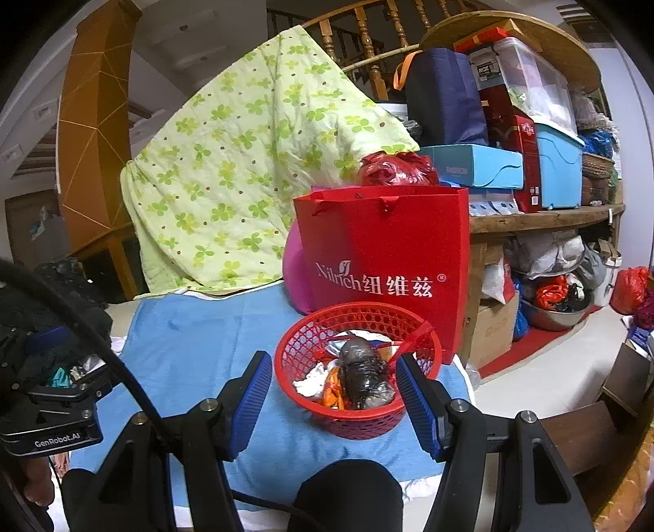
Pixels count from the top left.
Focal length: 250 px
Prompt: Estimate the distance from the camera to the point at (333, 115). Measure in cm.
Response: approx. 73.5 cm

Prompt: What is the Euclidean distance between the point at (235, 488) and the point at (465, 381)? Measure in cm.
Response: approx. 45.6 cm

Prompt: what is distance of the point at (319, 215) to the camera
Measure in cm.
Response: approx. 44.1 cm

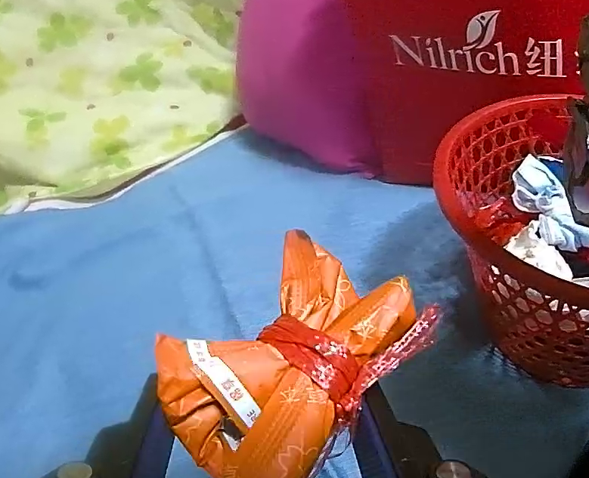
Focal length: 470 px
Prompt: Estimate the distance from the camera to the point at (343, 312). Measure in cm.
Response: approx. 12.5 cm

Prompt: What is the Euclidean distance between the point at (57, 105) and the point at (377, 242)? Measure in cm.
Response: approx. 81.3 cm

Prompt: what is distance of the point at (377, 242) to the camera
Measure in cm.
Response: approx. 47.8 cm

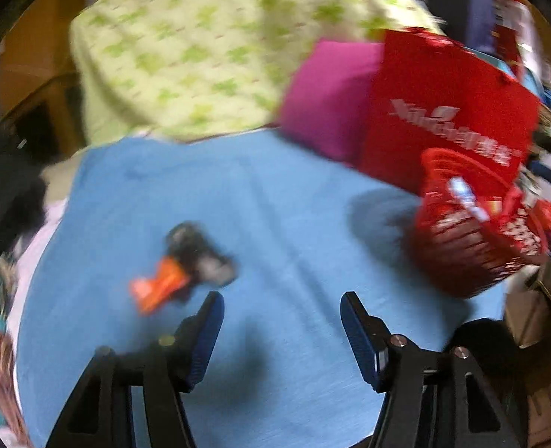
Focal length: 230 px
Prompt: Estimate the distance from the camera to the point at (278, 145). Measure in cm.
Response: approx. 62.2 cm

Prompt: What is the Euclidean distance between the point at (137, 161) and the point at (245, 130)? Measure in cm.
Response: approx. 41.7 cm

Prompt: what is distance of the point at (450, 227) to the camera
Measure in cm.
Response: approx. 20.2 cm

